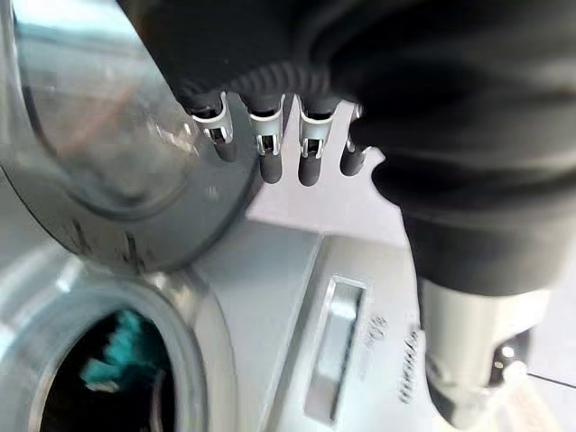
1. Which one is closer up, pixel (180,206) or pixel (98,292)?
pixel (180,206)
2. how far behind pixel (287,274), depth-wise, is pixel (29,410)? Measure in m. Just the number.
0.073
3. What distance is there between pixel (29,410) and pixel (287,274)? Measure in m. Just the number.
0.391
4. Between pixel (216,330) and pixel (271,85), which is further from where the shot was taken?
pixel (216,330)
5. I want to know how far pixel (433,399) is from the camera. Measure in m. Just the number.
0.077
